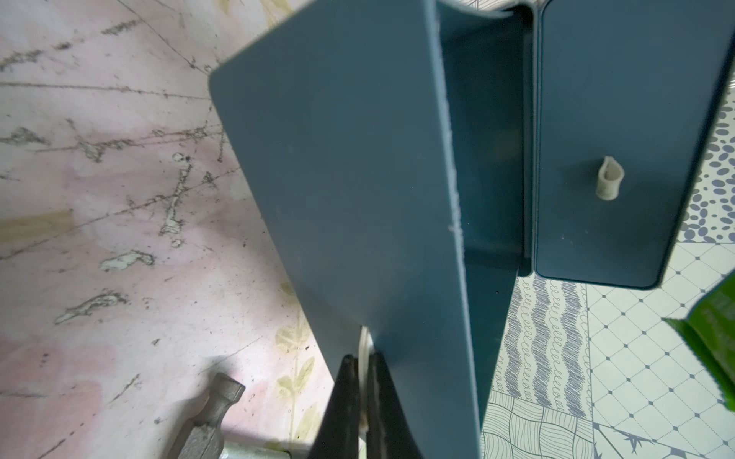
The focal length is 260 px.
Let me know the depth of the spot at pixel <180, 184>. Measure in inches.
About 5.2 in
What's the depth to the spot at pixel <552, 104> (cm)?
About 16.0 cm
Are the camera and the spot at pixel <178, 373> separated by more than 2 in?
Yep
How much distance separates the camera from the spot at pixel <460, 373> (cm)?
About 7.4 cm
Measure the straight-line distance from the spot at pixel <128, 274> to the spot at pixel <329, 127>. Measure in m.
About 0.118 m
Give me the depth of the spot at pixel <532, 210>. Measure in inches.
About 7.9 in
